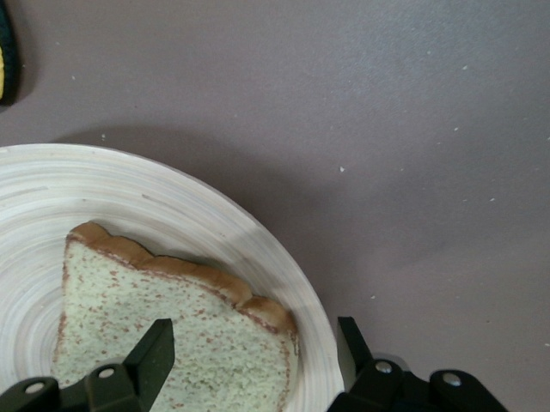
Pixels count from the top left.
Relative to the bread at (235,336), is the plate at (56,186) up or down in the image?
Up.
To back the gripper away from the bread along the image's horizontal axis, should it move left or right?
Right.
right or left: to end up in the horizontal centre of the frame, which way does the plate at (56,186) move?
Right.
